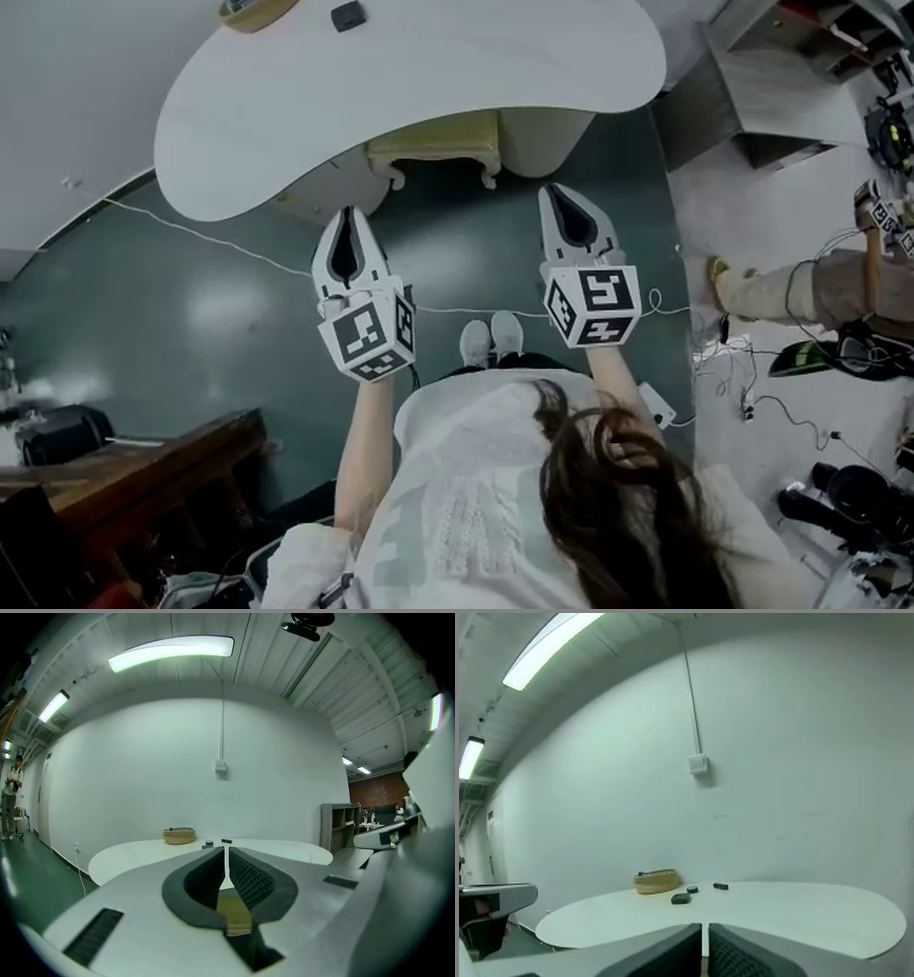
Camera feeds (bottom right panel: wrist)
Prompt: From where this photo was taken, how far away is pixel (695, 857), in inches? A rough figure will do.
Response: 34

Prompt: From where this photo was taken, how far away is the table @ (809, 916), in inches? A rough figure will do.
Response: 13

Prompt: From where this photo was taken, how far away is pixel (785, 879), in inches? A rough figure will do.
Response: 27

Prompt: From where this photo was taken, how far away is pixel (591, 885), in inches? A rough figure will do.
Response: 44

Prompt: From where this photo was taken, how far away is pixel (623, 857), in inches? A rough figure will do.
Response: 41

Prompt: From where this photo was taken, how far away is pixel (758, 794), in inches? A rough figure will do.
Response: 32

